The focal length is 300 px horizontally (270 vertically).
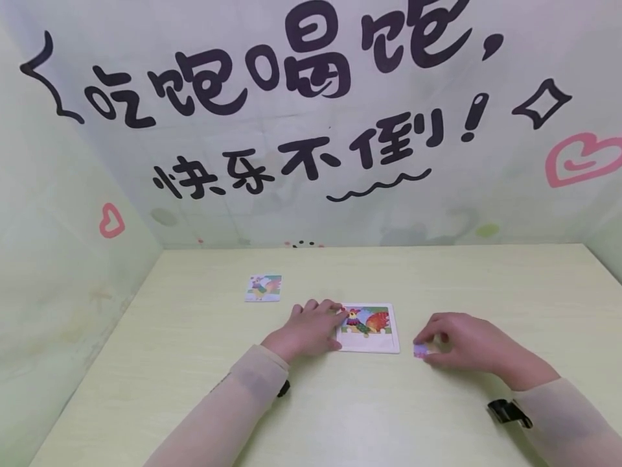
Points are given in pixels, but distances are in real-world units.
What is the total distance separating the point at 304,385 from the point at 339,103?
1.623ft

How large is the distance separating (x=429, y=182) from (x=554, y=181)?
206 millimetres

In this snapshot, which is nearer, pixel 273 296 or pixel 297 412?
pixel 297 412

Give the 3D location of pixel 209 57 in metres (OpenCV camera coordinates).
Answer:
(-0.146, -0.280, 0.419)

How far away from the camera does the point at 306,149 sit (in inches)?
21.09

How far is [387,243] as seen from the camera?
0.730 metres

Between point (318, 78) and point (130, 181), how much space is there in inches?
17.67

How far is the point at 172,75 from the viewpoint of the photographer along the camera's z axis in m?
0.440

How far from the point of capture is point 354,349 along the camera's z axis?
0.539 m

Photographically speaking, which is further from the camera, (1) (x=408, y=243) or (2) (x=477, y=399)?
(1) (x=408, y=243)

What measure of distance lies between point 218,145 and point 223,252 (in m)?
0.330

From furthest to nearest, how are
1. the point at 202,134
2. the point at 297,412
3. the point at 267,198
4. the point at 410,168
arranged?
1. the point at 267,198
2. the point at 410,168
3. the point at 202,134
4. the point at 297,412

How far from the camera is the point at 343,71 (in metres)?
0.435

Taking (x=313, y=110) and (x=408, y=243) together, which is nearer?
(x=313, y=110)

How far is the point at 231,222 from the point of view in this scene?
688 mm

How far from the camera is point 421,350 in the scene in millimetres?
533

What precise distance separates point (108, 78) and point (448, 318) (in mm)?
675

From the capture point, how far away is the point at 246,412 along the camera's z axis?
0.396 meters

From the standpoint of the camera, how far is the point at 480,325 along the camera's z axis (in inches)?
18.20

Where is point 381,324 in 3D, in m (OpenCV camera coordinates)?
(0.128, 0.186, 0.572)

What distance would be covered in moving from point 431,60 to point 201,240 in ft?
2.035

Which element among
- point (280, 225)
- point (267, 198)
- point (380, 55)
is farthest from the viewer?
point (280, 225)

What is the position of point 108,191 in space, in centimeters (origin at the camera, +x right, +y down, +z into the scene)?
(-42.1, -9.6, 59.2)
